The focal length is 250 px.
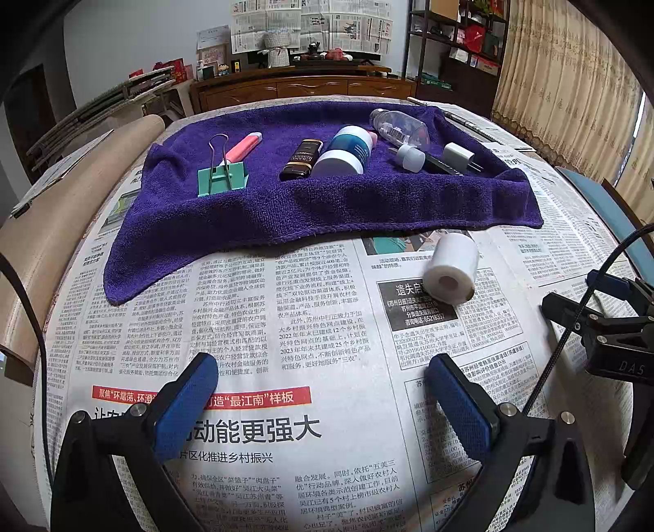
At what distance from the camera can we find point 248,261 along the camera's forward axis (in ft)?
0.49

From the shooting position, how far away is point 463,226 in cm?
16.9

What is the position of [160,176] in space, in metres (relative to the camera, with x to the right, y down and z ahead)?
(-0.138, -0.092, 0.166)

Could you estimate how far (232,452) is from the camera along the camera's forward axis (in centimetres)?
8.8

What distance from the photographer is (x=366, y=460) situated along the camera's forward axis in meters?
0.09

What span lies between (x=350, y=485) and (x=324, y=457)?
0.02 m

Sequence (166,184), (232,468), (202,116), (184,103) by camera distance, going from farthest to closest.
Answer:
(184,103) → (202,116) → (166,184) → (232,468)

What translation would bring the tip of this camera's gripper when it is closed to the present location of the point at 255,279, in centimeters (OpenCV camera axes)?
(-3.9, -3.8, 1.2)

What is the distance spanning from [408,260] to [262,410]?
0.12m

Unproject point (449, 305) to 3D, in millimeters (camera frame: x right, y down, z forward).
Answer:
(73, 12, 133)

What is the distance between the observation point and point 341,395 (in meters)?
0.10

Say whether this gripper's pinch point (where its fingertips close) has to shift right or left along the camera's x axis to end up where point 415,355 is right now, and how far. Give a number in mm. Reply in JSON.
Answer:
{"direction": "right", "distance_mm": 46}

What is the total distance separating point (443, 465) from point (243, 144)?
301mm

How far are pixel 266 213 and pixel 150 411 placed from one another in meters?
0.11

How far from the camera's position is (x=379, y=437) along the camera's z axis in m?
0.09

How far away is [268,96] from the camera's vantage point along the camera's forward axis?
1525 millimetres

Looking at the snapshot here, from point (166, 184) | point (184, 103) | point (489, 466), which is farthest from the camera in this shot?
point (184, 103)

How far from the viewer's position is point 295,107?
0.848 feet

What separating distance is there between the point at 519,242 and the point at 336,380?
19.2 centimetres

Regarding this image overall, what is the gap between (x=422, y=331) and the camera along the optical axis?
4.87 inches

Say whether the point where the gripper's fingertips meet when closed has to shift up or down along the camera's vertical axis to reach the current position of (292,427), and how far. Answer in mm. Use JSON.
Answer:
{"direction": "down", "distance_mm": 27}

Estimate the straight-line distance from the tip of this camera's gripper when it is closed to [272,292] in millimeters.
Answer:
42

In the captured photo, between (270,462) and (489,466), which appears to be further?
(270,462)

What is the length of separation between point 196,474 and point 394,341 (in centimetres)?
11.7

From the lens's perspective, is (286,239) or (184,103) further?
(184,103)

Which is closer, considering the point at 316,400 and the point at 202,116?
the point at 316,400

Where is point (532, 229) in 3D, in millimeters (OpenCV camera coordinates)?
(209, -56, 182)
